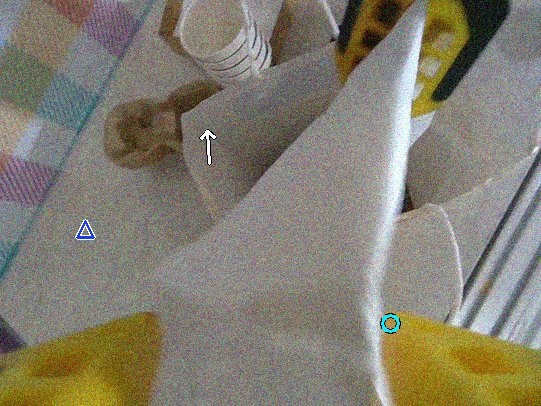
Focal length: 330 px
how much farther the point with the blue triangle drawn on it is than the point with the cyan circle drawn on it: 0.54 m
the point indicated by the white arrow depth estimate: 0.29 m
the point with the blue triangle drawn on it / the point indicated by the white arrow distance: 0.46 m
